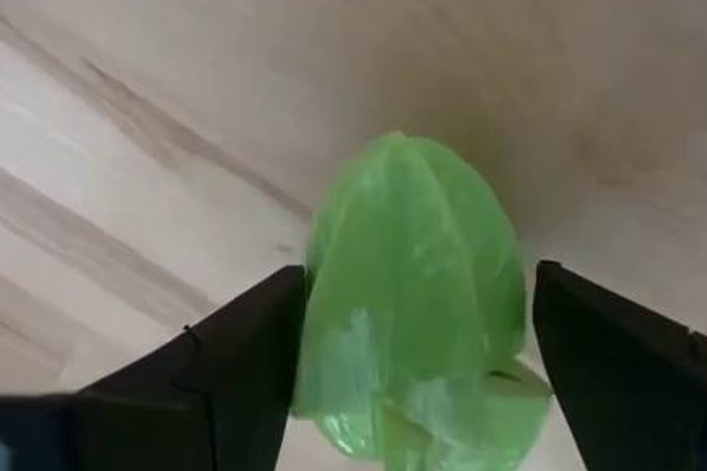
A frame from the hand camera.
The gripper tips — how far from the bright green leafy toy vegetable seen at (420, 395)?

Approximately 0.024 metres.

